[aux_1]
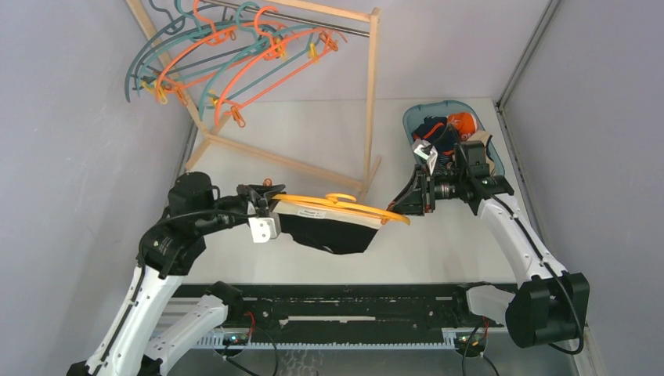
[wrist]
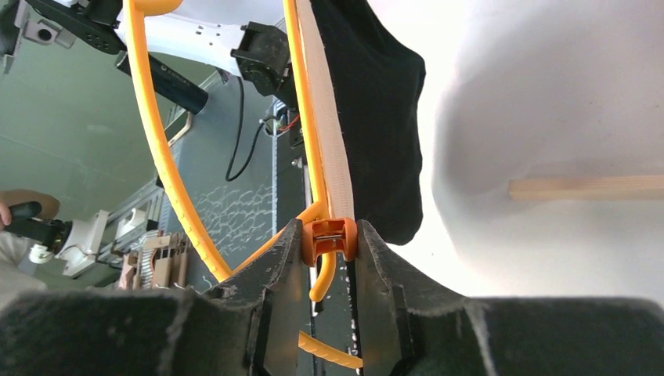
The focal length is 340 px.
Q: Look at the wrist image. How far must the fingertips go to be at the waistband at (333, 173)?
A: Around 3.0 cm, I'd say.
